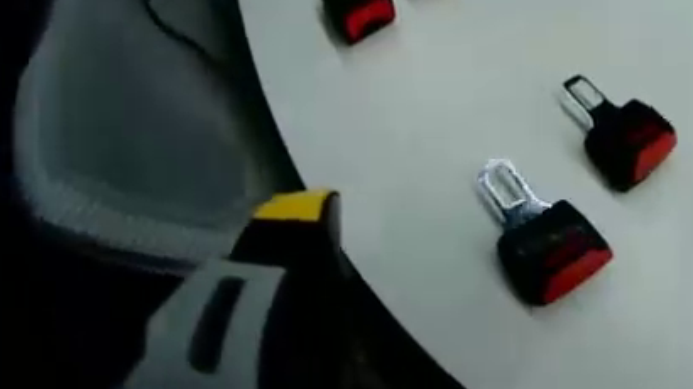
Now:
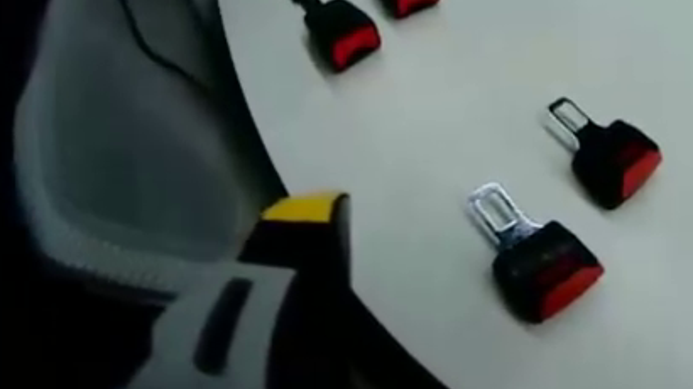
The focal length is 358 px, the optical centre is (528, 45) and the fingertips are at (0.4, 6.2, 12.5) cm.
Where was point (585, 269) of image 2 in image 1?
[593, 252]
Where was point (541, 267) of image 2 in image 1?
[548, 247]
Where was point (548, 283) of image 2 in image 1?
[554, 265]
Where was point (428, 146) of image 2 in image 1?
[439, 120]
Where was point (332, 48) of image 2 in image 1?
[345, 20]
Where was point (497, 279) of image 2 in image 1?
[502, 259]
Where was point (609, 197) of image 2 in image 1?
[621, 178]
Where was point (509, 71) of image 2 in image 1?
[524, 48]
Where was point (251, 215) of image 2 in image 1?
[256, 187]
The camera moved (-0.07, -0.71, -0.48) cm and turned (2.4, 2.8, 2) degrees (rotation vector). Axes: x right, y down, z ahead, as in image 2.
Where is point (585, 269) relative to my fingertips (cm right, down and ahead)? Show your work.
Same point in image 1: (593, 252)
Lens distortion: too large to triangulate
Depth by eye ≈ 17.0 cm
Right of the camera ≈ 3.2 cm
Down from the camera ≈ 12.6 cm
From the fingertips = (right, down, depth) − fingertips = (3.2, 12.6, 17.0) − (0.4, 6.2, 12.5) = (2.8, 6.4, 4.5) cm
Between the fingers? no
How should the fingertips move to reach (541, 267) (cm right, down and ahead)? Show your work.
Same point in image 1: (548, 247)
Lens distortion: too large to triangulate
Depth by eye ≈ 16.8 cm
Right of the camera ≈ 0.7 cm
Down from the camera ≈ 12.1 cm
From the fingertips = (right, down, depth) − fingertips = (0.7, 12.1, 16.8) − (0.4, 6.2, 12.5) = (0.3, 5.9, 4.3) cm
Between the fingers? no
